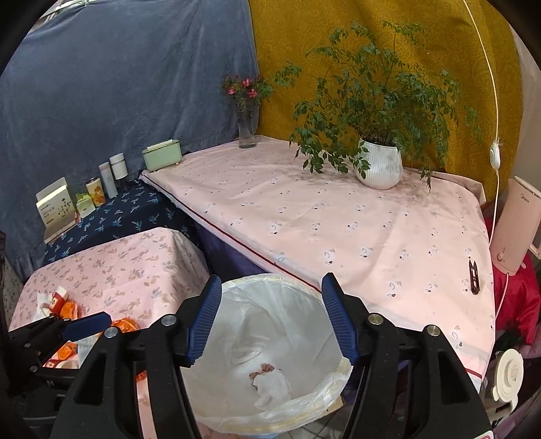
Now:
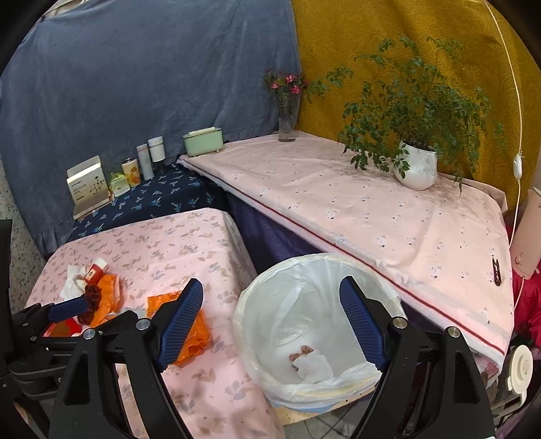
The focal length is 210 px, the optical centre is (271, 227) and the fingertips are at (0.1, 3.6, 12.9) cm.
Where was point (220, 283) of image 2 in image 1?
[160, 310]
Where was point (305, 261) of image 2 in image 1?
[243, 284]
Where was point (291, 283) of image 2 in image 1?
[234, 305]
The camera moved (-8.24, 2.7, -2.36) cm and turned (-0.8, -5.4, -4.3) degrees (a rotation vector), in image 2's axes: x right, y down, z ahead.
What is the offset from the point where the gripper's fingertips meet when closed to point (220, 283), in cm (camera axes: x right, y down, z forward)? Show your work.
Match in image 1: (160, 310)
Lens distortion: too large to triangulate
Depth by eye ≈ 34.5 cm
Right of the camera ≈ -8.7 cm
Down from the camera ≈ 9.8 cm
Offset = (right, down, depth) - fingertips = (-8.7, 9.8, 34.5) - (0.1, 3.6, 12.9) = (-8.8, 6.2, 21.6) cm
Between the fingers? no
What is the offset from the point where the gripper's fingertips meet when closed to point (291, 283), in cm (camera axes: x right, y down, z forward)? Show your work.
Match in image 1: (234, 305)
Lens distortion: too large to triangulate
Depth by eye ≈ 38.3 cm
Right of the camera ≈ 3.6 cm
Down from the camera ≈ 10.5 cm
Offset = (right, down, depth) - fingertips = (3.6, 10.5, 38.3) - (0.1, 3.6, 12.9) = (3.5, 6.9, 25.4) cm
Between the fingers? no
